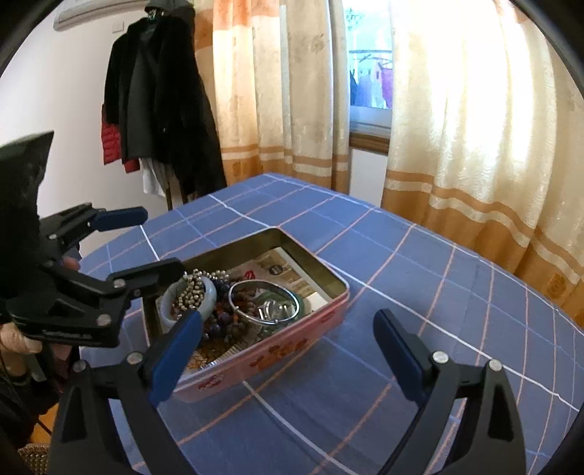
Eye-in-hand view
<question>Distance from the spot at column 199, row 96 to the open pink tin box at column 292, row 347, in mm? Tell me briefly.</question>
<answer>Just about 1064 mm.</answer>
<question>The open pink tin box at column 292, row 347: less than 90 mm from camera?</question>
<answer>No.</answer>
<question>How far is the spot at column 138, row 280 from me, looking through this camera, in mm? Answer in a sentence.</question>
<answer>The spot at column 138, row 280 sits about 116 mm away.</answer>
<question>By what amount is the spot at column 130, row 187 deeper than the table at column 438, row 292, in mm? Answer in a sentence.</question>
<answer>The spot at column 130, row 187 is farther by 808 mm.</answer>
